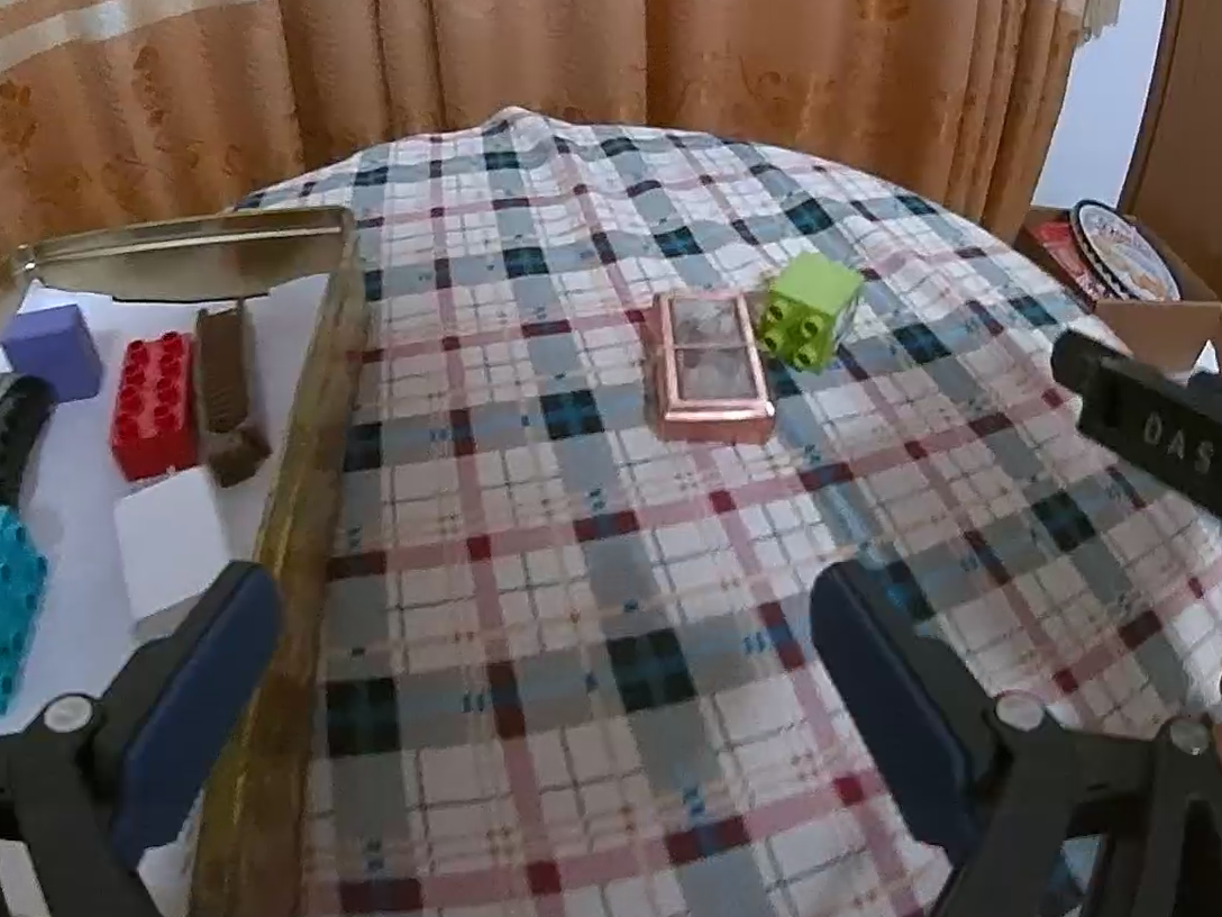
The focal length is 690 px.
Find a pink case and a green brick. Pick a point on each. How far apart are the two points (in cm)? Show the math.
Pink case: at (708, 368), depth ≈ 25.2 cm
Green brick: at (809, 311), depth ≈ 25.7 cm
Difference in the image plane ≈ 4.9 cm
Depth difference = 25.7 − 25.2 = 0.5 cm
Total distance = √(difference in the image plane² + depth difference²) = √(4.9² + 0.5²) = 4.9 cm
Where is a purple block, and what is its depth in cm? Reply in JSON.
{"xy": [51, 334], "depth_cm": 23.3}
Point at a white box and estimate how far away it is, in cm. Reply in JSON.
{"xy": [174, 547], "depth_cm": 17.7}
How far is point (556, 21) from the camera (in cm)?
54.5
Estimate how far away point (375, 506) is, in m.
0.230
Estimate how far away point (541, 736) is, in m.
0.167
